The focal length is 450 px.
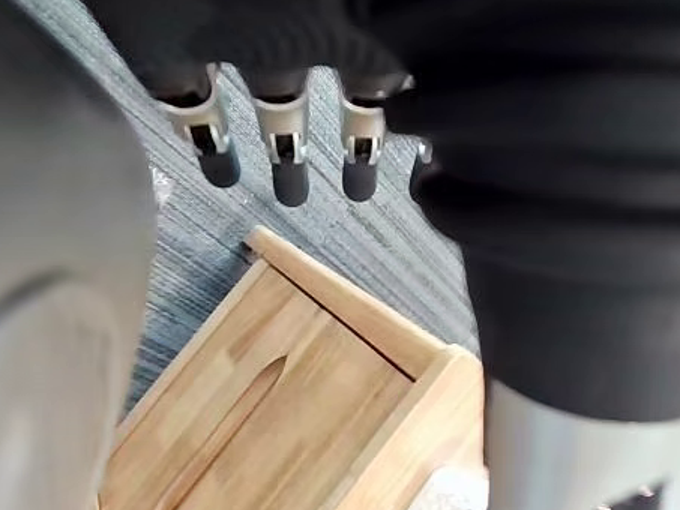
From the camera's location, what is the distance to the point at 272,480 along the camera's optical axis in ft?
1.217

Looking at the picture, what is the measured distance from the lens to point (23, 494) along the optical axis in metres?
0.159

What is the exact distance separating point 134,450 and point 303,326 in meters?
0.272

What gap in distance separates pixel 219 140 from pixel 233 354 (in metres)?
0.389

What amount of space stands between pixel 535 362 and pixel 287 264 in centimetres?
47.4

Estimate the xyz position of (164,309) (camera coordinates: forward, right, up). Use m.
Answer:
(0.618, -0.240, -0.075)

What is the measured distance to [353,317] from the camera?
0.410 meters

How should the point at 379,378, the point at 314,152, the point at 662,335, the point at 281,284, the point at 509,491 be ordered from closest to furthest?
the point at 662,335, the point at 509,491, the point at 379,378, the point at 281,284, the point at 314,152

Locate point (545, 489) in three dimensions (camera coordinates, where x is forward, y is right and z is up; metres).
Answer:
(0.072, 0.032, -0.037)

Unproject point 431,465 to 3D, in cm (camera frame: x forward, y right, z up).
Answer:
(35.1, 7.1, -16.4)

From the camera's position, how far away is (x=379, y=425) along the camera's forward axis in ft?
1.105

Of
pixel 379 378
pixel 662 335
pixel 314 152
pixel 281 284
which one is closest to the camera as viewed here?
pixel 662 335

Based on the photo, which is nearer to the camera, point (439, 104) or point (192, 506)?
point (439, 104)

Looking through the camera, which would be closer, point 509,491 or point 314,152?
point 509,491

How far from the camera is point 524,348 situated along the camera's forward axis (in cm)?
6.3

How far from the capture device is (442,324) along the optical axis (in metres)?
0.903

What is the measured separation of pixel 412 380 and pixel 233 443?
0.193 m

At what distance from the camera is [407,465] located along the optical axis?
338 mm

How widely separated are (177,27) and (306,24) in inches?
0.96

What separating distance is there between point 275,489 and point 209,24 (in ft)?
1.203

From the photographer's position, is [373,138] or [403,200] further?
[403,200]

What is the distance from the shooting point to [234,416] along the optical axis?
1.455ft

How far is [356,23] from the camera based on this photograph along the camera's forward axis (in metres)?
0.069
